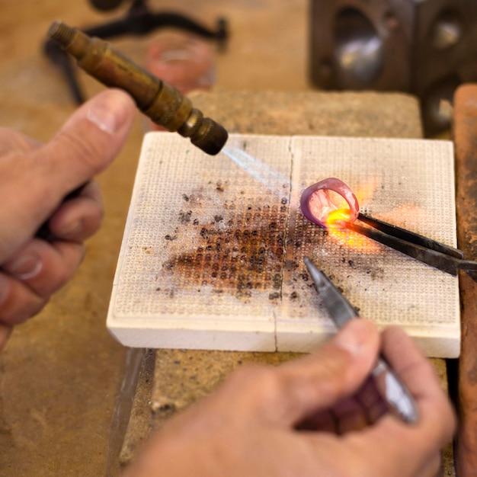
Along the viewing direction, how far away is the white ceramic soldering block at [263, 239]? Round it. 37 cm
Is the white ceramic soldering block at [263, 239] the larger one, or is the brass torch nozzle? The white ceramic soldering block
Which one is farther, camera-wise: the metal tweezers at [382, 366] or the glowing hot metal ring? The glowing hot metal ring
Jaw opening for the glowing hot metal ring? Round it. 2 cm
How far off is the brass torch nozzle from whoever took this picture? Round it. 33 cm
